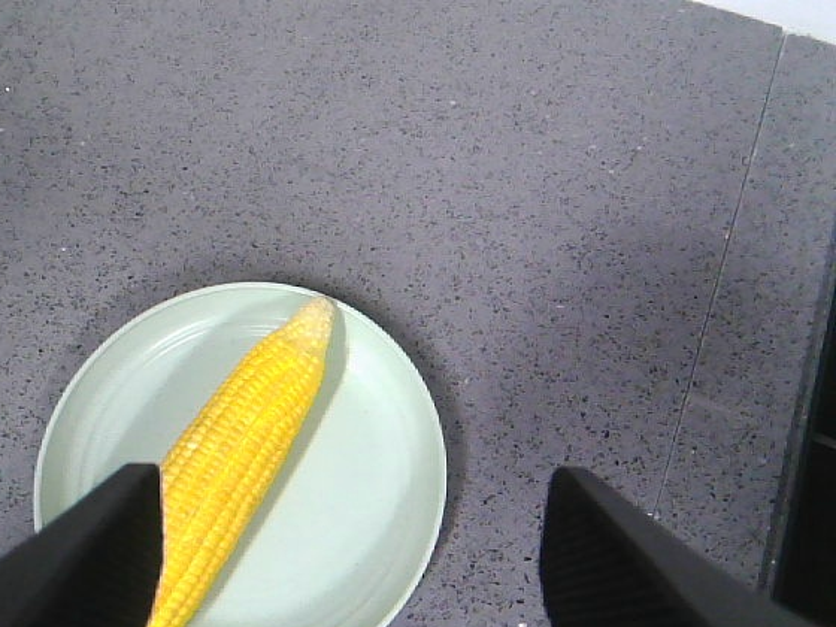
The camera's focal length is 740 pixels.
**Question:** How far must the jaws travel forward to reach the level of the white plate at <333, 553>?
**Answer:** 18.4 centimeters

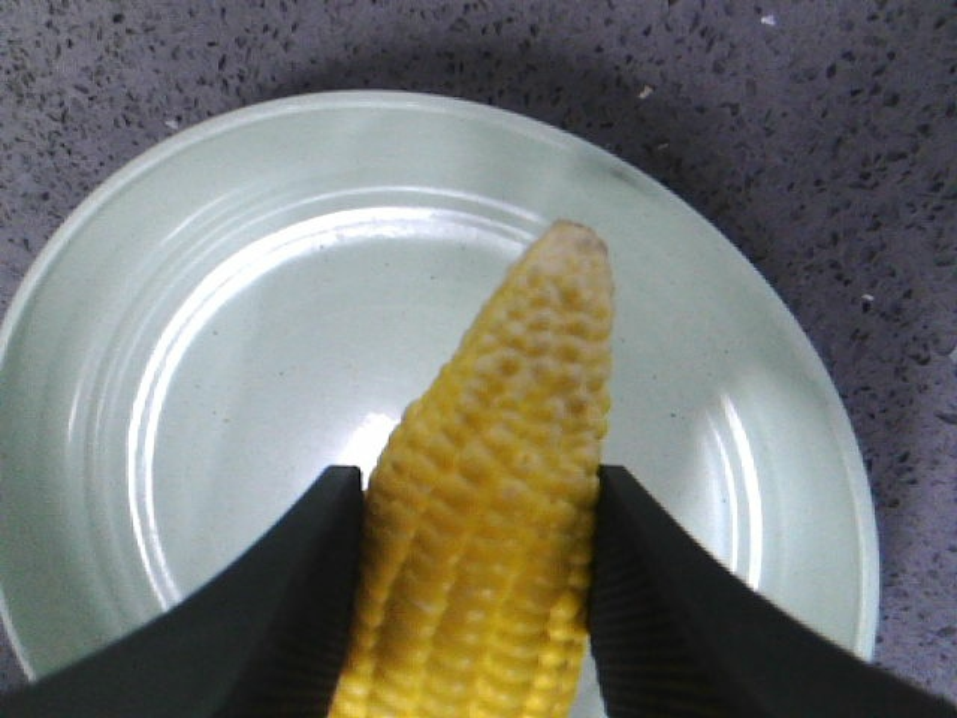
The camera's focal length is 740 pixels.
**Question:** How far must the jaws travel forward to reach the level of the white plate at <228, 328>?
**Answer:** 5.5 centimeters

